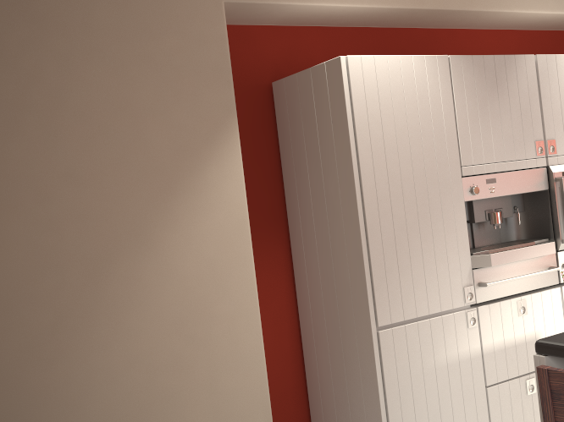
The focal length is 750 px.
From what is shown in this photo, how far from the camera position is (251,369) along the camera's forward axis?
3.53 meters

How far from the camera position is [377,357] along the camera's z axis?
3.50 m

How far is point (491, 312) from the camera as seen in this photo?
12.6 feet

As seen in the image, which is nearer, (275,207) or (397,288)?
(397,288)

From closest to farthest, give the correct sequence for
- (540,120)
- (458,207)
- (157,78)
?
(157,78), (458,207), (540,120)

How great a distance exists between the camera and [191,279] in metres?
3.41

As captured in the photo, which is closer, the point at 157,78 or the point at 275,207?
the point at 157,78

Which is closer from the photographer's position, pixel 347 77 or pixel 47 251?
pixel 47 251

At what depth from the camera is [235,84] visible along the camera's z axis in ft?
13.2

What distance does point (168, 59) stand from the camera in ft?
11.1

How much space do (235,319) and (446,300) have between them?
3.46 ft

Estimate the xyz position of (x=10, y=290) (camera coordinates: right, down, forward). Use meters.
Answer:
(-1.07, 0.31, 3.07)

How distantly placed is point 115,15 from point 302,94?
1004 millimetres

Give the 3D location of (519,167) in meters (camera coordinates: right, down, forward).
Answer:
(1.28, -0.24, 3.96)

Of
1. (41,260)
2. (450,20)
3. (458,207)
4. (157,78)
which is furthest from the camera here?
(450,20)

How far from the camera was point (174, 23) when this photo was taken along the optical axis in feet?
11.2

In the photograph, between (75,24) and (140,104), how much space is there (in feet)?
1.38

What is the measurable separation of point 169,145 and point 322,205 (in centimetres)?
84

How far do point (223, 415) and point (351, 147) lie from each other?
1358 millimetres

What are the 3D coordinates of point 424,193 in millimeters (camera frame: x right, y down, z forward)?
(702, -87, 3655)

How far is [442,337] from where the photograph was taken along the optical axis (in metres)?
3.68

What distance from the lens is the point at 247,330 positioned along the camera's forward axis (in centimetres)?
353

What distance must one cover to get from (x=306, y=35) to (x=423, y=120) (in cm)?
96
